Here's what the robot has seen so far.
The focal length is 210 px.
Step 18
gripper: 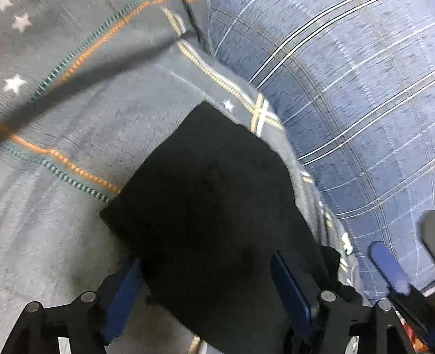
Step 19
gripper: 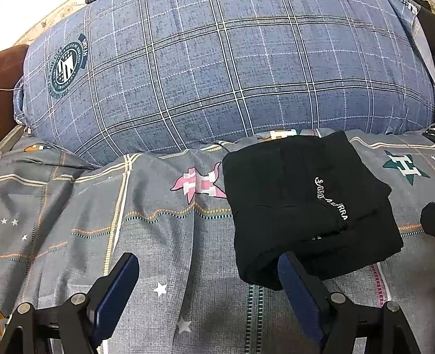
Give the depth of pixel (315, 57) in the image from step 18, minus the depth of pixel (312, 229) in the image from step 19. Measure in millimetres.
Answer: 74
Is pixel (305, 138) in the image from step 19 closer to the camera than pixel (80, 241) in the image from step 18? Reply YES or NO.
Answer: NO.
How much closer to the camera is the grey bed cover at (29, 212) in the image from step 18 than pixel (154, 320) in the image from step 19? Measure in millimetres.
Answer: 68
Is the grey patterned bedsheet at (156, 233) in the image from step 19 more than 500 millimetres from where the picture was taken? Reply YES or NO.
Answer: NO.
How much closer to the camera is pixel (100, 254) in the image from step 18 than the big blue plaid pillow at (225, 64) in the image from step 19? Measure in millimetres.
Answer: 280
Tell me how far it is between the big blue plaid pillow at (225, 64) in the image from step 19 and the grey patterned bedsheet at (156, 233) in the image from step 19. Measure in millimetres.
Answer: 350
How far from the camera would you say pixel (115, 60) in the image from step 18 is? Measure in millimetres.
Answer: 166
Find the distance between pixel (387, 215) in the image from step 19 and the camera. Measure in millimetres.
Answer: 176
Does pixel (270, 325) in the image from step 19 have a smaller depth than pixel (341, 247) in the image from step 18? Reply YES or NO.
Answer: YES.
